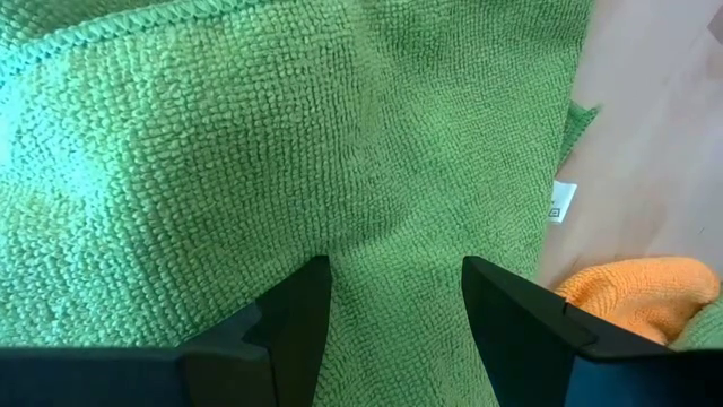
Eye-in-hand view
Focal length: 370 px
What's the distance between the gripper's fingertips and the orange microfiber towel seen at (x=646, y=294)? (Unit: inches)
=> 5.5 in.
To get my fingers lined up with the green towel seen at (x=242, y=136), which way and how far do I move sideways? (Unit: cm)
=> Left: 3.9 cm.
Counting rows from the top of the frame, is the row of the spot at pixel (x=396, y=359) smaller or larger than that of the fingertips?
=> Larger.
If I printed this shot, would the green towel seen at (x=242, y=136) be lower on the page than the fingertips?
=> No.
